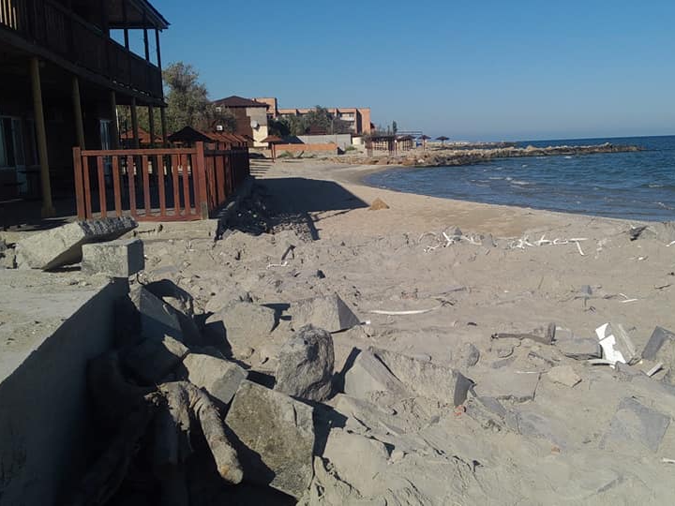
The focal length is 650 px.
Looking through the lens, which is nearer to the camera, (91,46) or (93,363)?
(93,363)

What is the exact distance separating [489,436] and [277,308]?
2.86m

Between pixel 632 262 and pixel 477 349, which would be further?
pixel 632 262

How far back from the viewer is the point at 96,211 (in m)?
12.1

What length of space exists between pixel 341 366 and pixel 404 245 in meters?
5.29

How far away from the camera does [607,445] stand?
4136mm

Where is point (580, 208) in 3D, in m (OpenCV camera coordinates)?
(8.90, -1.63, 23.32)

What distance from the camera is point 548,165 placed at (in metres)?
63.5

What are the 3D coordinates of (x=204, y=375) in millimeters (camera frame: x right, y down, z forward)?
(-861, 797, 4281)

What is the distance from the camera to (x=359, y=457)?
12.4 feet

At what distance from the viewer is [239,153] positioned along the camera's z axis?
1938 centimetres

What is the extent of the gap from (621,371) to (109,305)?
12.8 feet

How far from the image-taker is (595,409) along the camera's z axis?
15.0ft

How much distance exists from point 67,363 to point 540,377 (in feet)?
11.1

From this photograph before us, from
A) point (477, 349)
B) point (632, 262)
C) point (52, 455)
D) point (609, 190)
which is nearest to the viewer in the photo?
point (52, 455)

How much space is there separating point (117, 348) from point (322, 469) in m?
1.75

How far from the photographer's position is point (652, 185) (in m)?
34.1

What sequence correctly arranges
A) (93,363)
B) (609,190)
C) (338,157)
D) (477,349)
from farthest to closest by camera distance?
1. (338,157)
2. (609,190)
3. (477,349)
4. (93,363)

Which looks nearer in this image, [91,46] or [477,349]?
[477,349]

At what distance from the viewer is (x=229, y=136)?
32860mm

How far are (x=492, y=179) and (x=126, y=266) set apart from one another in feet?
131

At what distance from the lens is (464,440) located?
418cm

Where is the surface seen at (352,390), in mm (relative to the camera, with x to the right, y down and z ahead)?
(107, 993, 4692)
